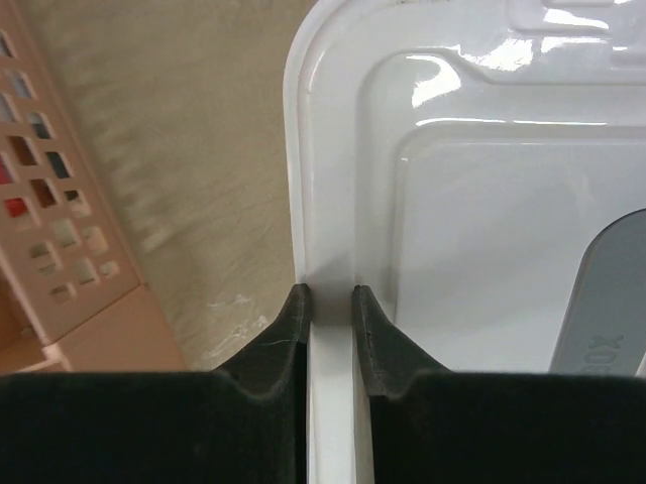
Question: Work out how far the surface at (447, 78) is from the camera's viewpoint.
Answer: 11 centimetres

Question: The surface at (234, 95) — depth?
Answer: 24 centimetres

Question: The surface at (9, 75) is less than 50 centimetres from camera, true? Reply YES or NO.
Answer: YES

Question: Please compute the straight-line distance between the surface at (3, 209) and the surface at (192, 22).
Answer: 13 centimetres

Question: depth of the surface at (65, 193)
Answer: 22 centimetres

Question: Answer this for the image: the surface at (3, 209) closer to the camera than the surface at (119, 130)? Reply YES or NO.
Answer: YES

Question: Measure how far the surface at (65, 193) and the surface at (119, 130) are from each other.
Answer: 5 centimetres

